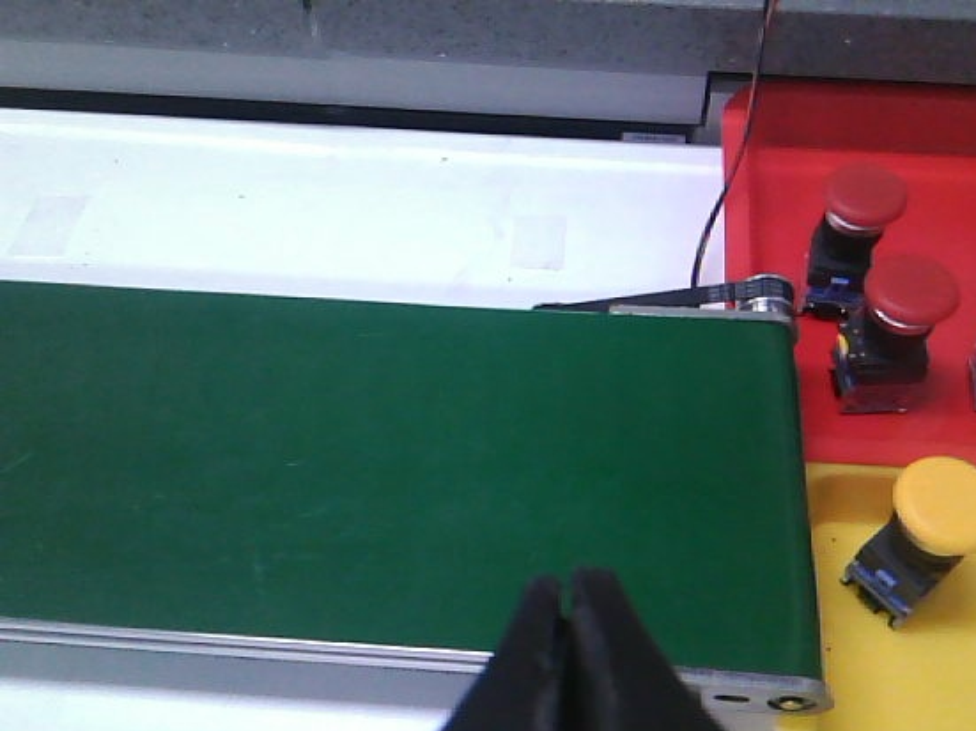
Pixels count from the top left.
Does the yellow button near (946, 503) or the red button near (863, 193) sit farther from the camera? red button
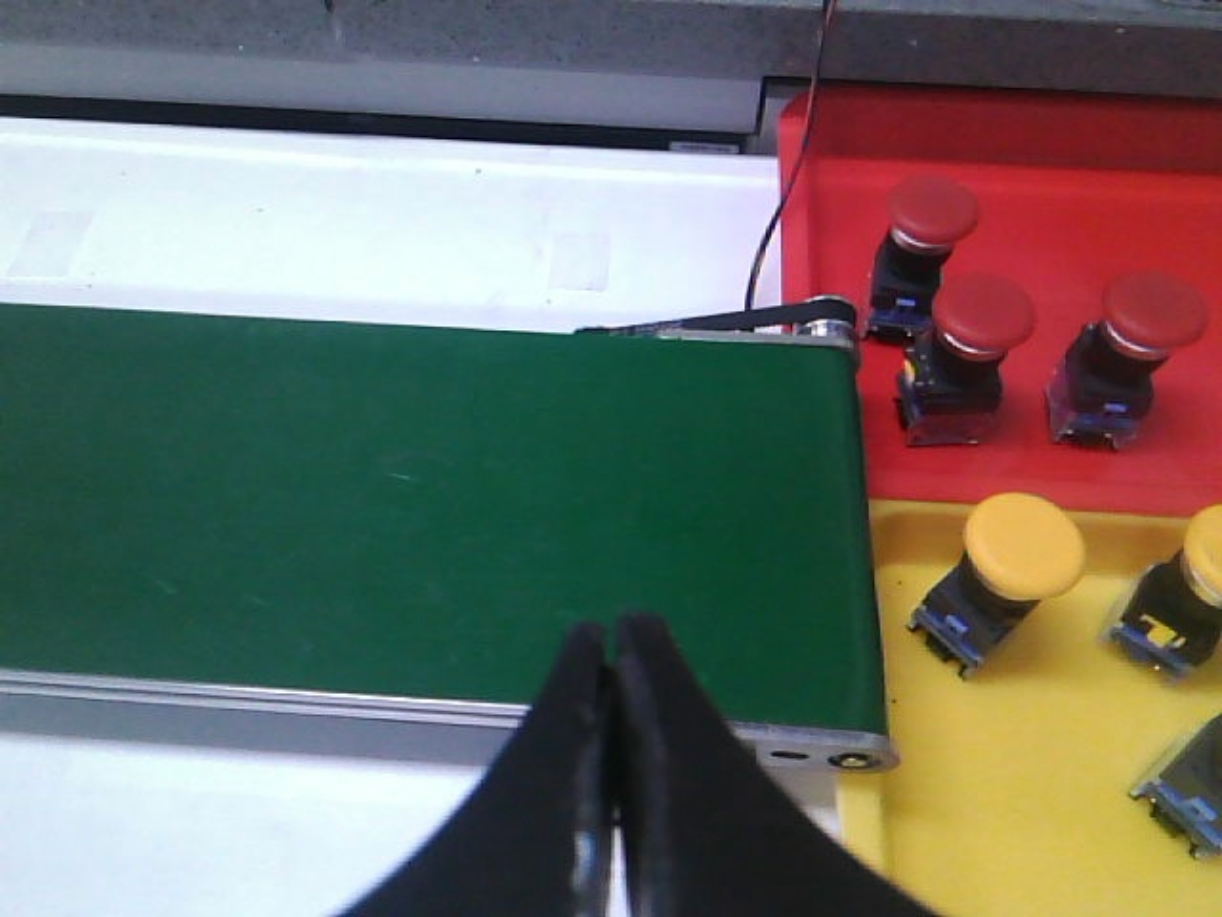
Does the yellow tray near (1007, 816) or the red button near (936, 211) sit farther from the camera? red button
